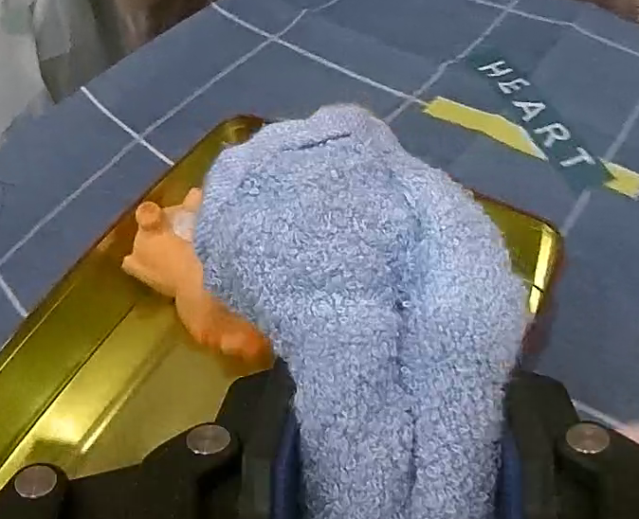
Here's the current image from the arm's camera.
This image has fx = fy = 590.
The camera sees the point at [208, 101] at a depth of 378 mm.
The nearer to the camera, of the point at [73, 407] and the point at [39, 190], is the point at [73, 407].
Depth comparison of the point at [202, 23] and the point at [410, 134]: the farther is the point at [202, 23].
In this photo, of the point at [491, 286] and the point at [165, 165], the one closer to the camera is the point at [491, 286].
